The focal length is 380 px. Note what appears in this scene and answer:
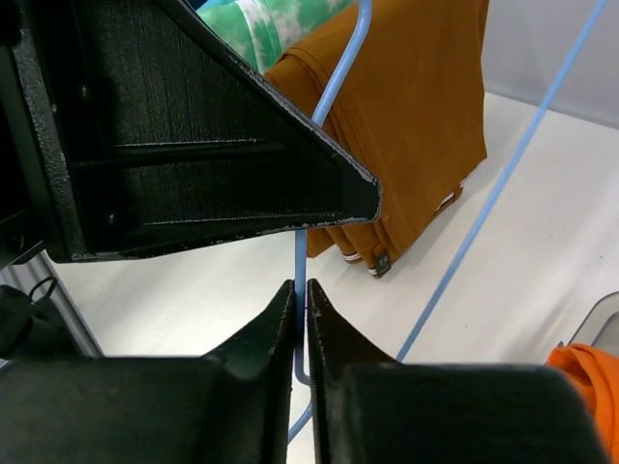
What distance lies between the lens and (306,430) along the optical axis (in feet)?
1.34

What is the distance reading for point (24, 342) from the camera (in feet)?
1.62

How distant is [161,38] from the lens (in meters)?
0.08

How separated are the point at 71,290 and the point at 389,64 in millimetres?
594

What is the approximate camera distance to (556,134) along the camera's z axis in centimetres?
54.5

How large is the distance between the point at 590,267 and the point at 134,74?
503 millimetres

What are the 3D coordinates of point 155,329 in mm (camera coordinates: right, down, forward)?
(-216, 132, 528)

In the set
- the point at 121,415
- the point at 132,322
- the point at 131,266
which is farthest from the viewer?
the point at 131,266

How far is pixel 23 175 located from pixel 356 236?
351 millimetres

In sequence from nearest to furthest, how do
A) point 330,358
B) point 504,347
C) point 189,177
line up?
point 330,358 < point 189,177 < point 504,347

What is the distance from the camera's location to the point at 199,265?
57.4cm

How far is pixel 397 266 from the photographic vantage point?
19.29 inches

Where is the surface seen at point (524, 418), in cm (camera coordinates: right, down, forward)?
(1.8, 1.5, 3.1)

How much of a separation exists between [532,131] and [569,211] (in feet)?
0.47

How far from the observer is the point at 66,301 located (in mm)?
599

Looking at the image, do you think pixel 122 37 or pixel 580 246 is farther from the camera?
pixel 580 246

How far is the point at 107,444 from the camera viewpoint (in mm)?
30

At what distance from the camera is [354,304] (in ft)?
1.55

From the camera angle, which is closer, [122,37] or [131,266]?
[122,37]

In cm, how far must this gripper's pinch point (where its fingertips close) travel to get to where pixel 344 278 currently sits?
35.5

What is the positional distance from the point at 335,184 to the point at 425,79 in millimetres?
295

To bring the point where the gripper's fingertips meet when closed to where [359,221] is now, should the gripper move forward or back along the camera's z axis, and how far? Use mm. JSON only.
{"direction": "back", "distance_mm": 36}

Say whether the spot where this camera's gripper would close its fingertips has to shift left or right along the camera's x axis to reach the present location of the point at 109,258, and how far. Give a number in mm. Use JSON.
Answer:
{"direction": "left", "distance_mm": 45}

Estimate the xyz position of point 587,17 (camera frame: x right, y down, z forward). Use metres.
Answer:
(0.355, -0.278, 0.479)

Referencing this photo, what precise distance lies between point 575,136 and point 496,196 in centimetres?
16.1

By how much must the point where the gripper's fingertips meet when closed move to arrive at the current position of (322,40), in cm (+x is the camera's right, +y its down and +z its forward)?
(1.3, -16.0, 12.1)
